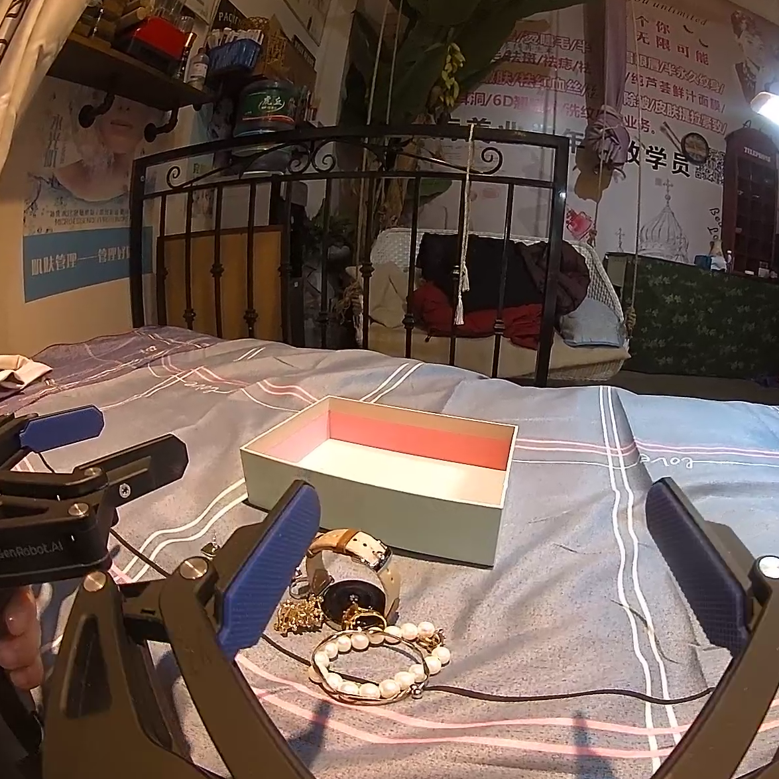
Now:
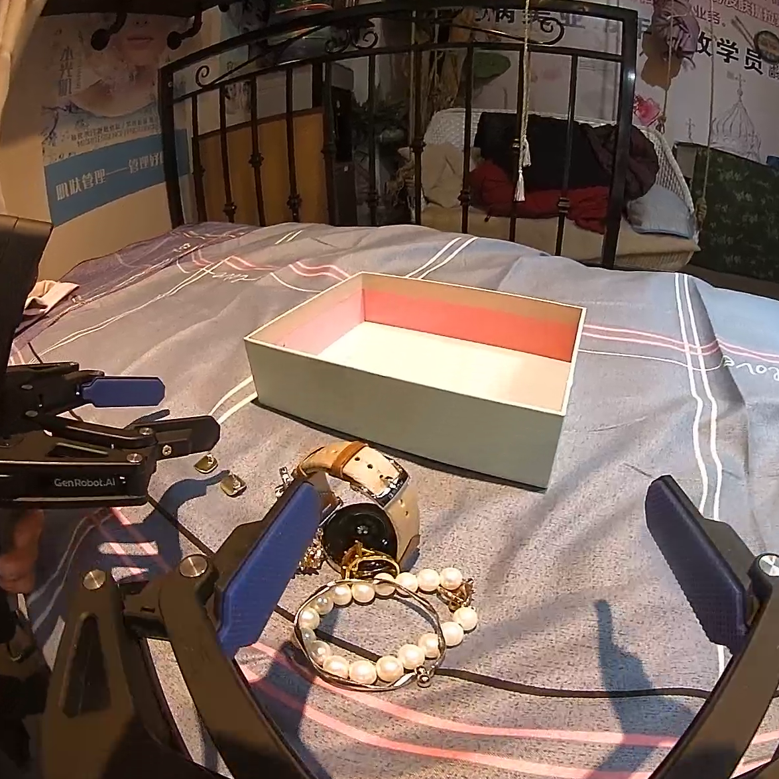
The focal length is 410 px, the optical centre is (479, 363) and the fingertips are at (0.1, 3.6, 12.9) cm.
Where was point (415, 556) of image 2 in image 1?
[396, 616]
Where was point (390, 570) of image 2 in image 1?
[379, 624]
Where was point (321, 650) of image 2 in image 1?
[334, 678]
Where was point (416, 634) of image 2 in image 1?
[405, 667]
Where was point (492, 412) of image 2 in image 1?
[445, 509]
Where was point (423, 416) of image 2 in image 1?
[389, 513]
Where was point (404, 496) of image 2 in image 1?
[389, 566]
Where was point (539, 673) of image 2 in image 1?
[502, 686]
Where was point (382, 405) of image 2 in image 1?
[358, 505]
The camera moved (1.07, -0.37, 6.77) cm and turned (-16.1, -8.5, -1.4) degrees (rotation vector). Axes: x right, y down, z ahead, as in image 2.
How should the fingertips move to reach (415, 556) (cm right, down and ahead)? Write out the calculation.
Match in image 1: (396, 616)
Lens distortion: too large to triangulate
Estimated depth ≈ 16.5 cm
Right of the camera ≈ -2.8 cm
Down from the camera ≈ 8.5 cm
Offset = (right, down, depth) − fingertips = (-2.8, 8.5, 16.5) − (0.1, 3.6, 12.9) = (-2.9, 4.9, 3.6) cm
Is that point where the fingertips would close? no
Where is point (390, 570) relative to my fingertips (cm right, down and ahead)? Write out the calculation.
Match in image 1: (379, 624)
Lens distortion: too large to triangulate
Estimated depth ≈ 14.8 cm
Right of the camera ≈ -3.6 cm
Down from the camera ≈ 8.4 cm
Offset = (right, down, depth) − fingertips = (-3.6, 8.4, 14.8) − (0.1, 3.6, 12.9) = (-3.7, 4.8, 1.9) cm
Is that point where the fingertips would close? no
